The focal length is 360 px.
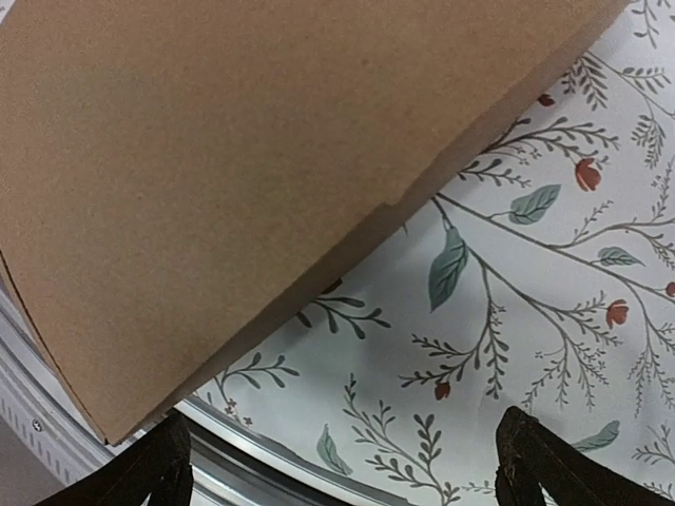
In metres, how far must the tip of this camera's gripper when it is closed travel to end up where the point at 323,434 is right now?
0.05

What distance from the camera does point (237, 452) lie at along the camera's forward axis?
149 mm

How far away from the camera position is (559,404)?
0.12 m

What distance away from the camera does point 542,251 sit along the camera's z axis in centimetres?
11.8

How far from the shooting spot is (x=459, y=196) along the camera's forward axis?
0.401 ft

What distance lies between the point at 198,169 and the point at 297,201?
0.086ft

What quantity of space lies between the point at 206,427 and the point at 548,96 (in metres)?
0.21

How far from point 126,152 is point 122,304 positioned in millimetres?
41

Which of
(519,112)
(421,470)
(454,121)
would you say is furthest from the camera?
(421,470)

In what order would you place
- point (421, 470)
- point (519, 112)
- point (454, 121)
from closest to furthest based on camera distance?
point (454, 121) → point (519, 112) → point (421, 470)

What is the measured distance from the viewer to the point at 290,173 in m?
0.07

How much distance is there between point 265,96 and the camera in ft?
0.25

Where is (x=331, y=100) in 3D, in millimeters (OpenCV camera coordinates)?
(-2, -32, 73)

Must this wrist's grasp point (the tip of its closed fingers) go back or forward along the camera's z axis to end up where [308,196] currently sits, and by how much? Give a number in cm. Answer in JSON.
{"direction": "back", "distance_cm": 2.0}

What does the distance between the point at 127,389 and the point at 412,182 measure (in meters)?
0.09

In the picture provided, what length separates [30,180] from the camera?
0.298 feet

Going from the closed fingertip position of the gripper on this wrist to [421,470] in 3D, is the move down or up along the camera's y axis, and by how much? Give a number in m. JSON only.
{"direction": "down", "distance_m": 0.041}

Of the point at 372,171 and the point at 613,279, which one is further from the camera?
the point at 613,279

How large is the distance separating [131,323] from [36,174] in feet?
0.22

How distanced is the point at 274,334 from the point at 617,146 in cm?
15.7

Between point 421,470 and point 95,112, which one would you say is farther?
point 421,470

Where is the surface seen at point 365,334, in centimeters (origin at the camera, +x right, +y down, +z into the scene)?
(1.0, 3.1, 13.2)

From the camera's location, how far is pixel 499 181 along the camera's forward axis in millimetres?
119

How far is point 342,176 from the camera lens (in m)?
0.07

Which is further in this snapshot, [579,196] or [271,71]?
[579,196]

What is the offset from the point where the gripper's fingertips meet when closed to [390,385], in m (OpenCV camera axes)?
(0.019, -0.001, 0.038)

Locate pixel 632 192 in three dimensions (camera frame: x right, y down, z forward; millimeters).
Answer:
(116, -23, 108)
